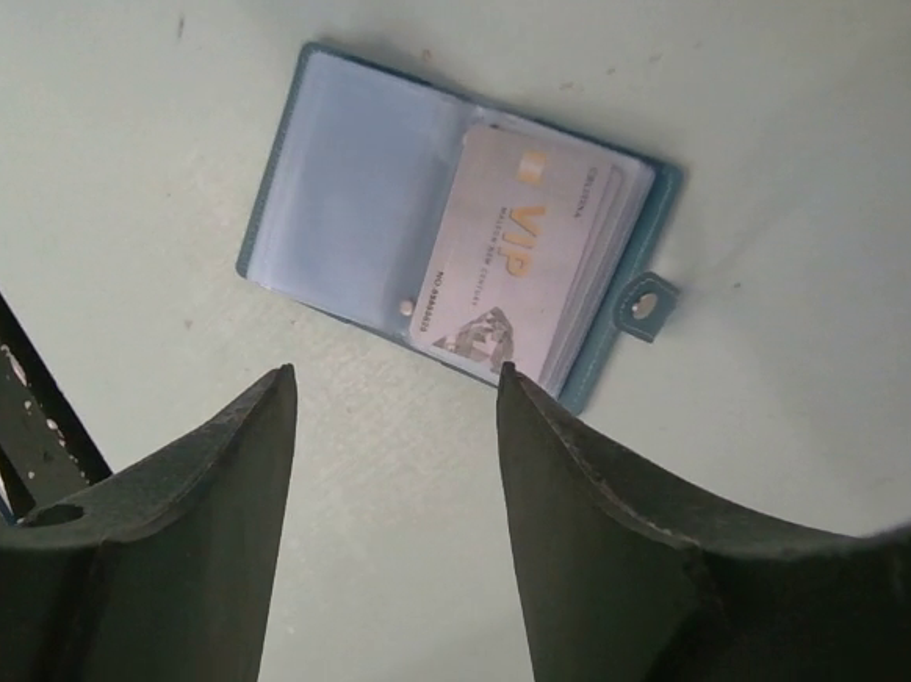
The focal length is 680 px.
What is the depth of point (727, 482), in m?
0.251
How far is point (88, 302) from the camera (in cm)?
33.5
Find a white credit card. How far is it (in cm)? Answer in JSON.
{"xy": [531, 182], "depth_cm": 24.6}
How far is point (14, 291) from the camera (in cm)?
34.9
